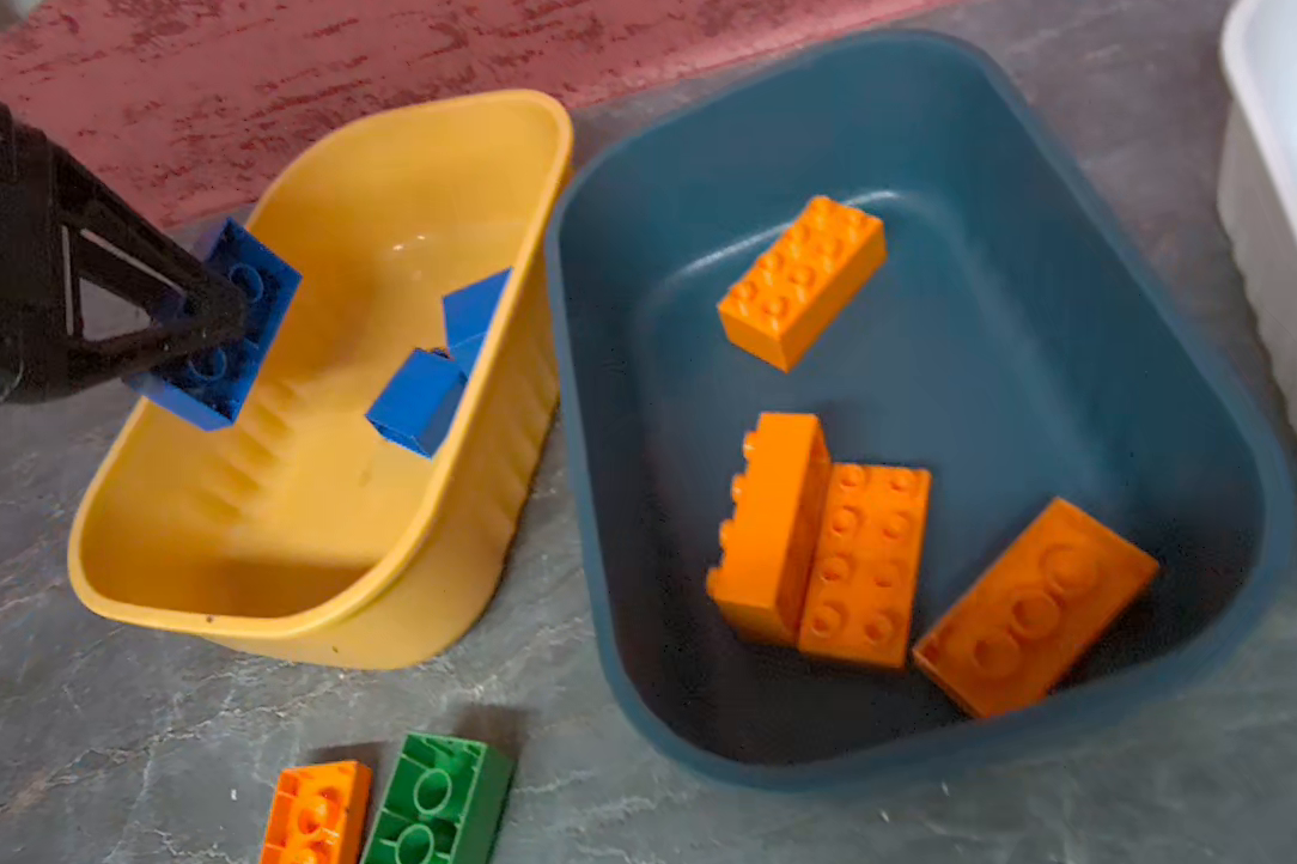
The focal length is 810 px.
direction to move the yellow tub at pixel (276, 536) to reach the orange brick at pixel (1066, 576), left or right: right
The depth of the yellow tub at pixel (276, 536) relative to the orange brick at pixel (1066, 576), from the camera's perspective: farther.
